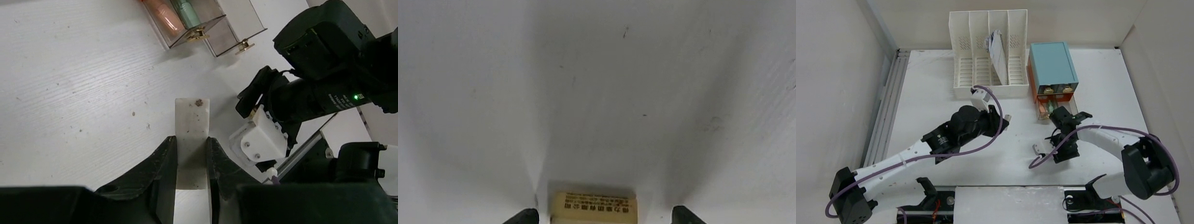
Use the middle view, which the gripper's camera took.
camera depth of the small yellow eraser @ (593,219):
14 cm
